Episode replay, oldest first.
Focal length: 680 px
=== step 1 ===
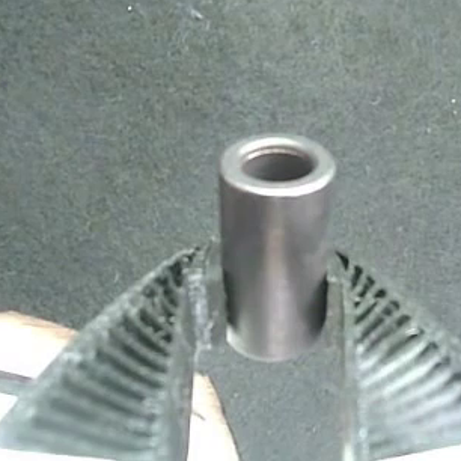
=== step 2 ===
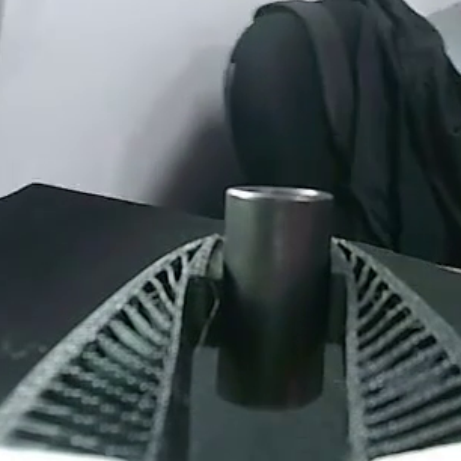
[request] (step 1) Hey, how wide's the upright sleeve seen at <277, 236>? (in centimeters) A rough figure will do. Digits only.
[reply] 2
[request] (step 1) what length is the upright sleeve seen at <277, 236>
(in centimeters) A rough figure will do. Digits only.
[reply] 4
